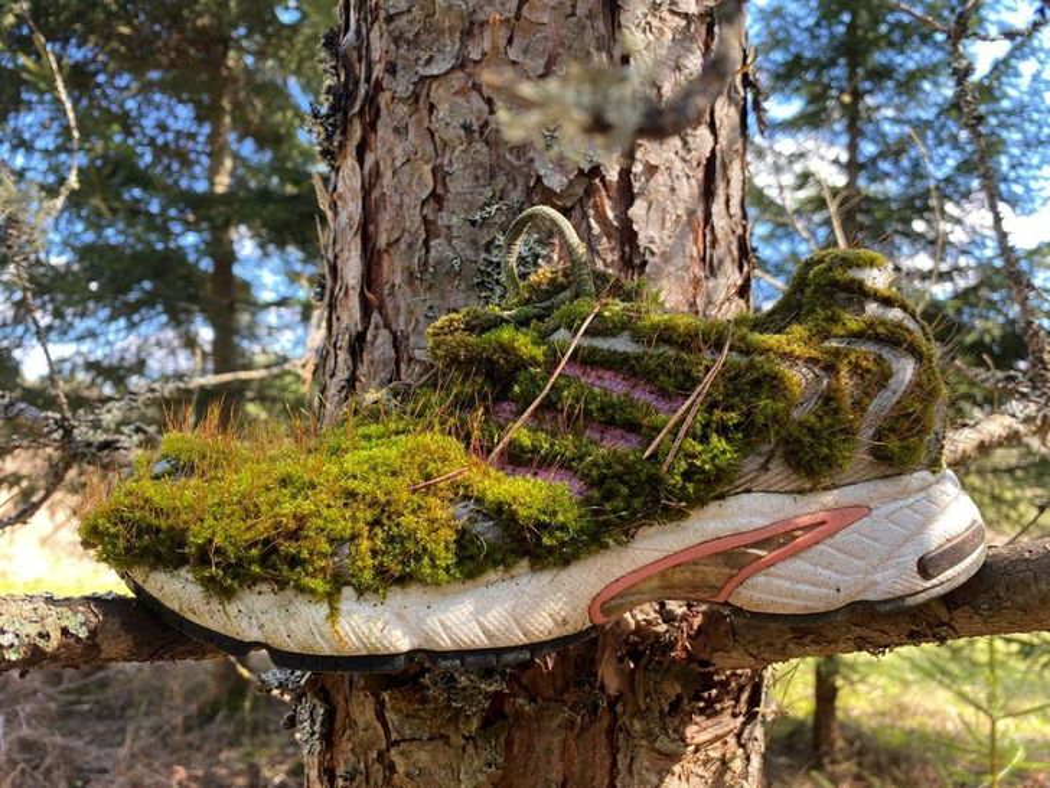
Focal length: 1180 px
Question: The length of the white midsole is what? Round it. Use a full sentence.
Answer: End to end, the white midsole spans about 10in.

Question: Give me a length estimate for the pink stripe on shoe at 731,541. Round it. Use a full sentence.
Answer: Judging from the image, the pink stripe on shoe at 731,541 is about 4in long.

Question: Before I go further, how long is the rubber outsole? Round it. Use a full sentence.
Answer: The real-world length of the rubber outsole comes to approximately 10in.

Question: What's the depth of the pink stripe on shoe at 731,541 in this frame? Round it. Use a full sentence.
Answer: The camera is separated from the pink stripe on shoe at 731,541 by 15in.

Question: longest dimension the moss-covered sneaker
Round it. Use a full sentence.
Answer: The physical length of the moss-covered sneaker comes to roughly 10in.

